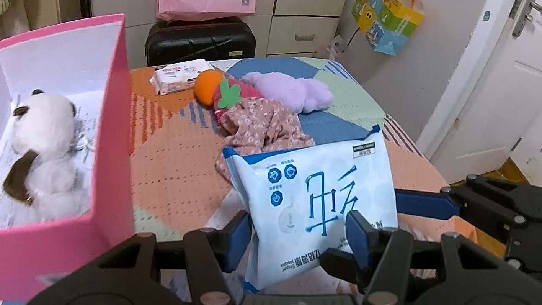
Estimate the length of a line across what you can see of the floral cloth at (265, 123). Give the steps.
Real size ≈ 8.4 cm
Opposite edges: (225, 129), (298, 119)
Size in the image = √((298 − 225)² + (129 − 119)²) = 74 px
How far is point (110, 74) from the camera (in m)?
0.192
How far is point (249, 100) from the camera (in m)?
0.311
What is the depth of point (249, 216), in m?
0.142
